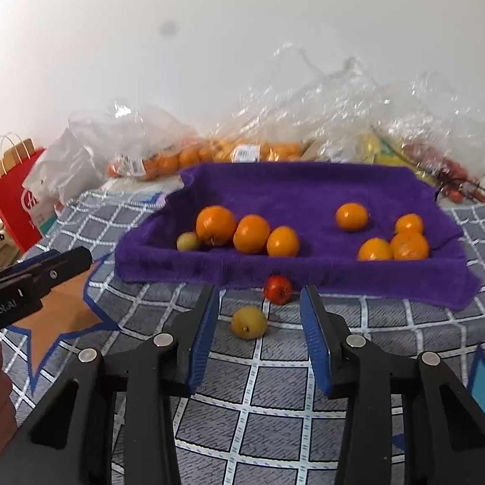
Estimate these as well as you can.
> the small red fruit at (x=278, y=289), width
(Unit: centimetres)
Approximately 2.5 centimetres.
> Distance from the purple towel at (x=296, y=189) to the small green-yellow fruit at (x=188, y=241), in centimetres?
17.9 centimetres
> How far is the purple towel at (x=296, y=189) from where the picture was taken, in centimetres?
Approximately 36.7 centimetres.
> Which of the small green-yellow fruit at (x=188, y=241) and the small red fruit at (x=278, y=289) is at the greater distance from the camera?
I'd go with the small green-yellow fruit.
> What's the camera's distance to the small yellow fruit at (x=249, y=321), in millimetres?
Approximately 184 millimetres.
